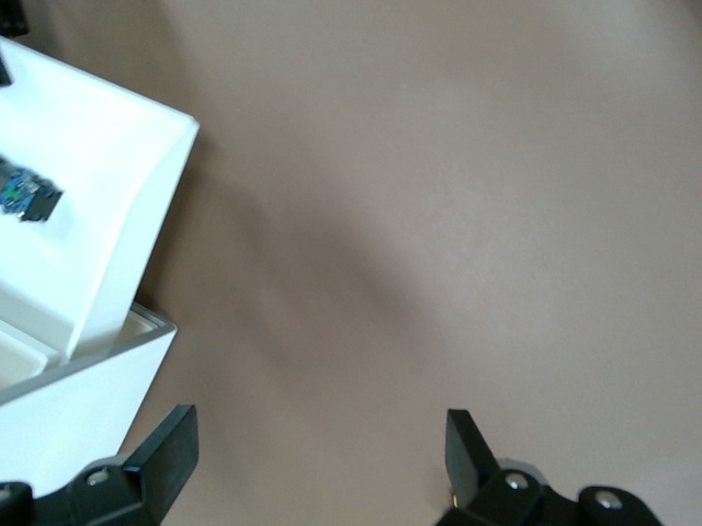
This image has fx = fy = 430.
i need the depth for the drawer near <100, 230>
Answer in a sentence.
The drawer near <100, 230> appears at a camera distance of 375 mm.
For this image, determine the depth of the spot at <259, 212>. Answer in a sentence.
By my estimate, the spot at <259, 212> is 422 mm from the camera.
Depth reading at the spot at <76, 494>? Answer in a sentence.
Looking through the camera, the spot at <76, 494> is about 101 mm away.
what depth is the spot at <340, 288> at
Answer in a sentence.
The photo places the spot at <340, 288> at a depth of 419 mm.
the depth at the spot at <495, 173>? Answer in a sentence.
The spot at <495, 173> lies at roughly 394 mm from the camera.
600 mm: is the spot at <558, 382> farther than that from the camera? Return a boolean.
False
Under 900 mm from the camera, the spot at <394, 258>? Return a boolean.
True
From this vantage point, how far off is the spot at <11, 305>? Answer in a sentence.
The scene depth at the spot at <11, 305> is 386 mm.
